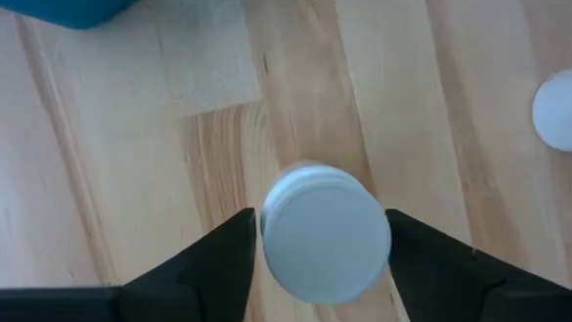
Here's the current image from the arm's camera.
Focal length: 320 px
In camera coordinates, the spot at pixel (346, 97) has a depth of 15.4 cm.
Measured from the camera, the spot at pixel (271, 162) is 15.5 cm away.
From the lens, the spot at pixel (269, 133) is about 15.4 cm away.
